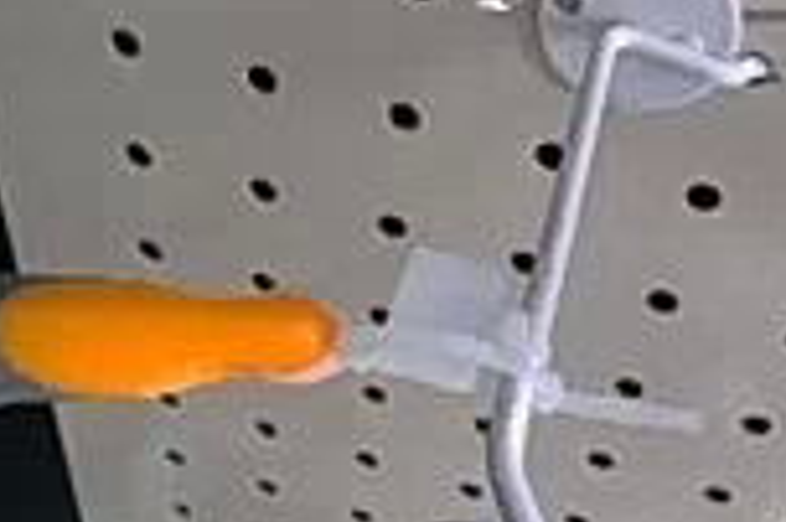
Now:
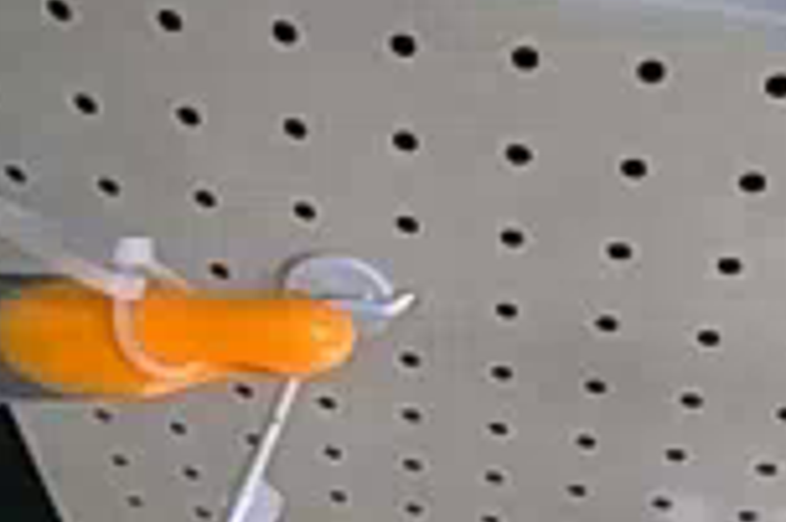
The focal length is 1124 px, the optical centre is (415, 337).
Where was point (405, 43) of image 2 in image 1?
[629, 382]
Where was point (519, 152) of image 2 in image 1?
[716, 487]
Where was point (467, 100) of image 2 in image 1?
[681, 444]
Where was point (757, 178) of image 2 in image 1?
out of view
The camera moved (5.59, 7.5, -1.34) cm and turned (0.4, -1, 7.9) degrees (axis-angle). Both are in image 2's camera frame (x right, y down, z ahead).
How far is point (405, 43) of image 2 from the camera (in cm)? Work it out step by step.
Match in image 1: (629, 382)
Lens distortion: small
Corrected for the turn = (629, 382) rotated by (-0.4, 1, -7.9) degrees = (654, 359)
Disparity in y = 359 − 43 = 316 px
Pixels from centre = 359 − 337 = 22 px
Depth = (focal length × move down − pixels from centre × move ahead) / disparity = (1124 × 7.5 − 22 × (-1.34)) / 316 = (8430 − (-29.48)) / 316 = 8459.48 / 316 = 26.8 cm
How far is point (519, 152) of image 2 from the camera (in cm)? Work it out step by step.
Match in image 1: (716, 487)
Lens distortion: small
Corrected for the turn = (716, 487) rotated by (-0.4, 1, -7.9) degrees = (756, 451)
Disparity in y = 451 − 152 = 299 px
Pixels from centre = 451 − 337 = 114 px
Depth = (focal length × move down − pixels from centre × move ahead) / disparity = (1124 × 7.5 − 114 × (-1.34)) / 299 = (8430 − (-152.76)) / 299 = 8582.76 / 299 = 28.7 cm
